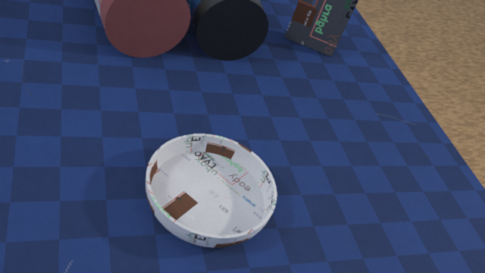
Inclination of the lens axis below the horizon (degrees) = 42
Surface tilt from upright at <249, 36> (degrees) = 0
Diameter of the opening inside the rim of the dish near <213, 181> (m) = 0.064
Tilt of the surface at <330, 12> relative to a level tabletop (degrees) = 90
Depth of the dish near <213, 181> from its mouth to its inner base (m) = 0.011
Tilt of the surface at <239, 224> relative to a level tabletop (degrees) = 0
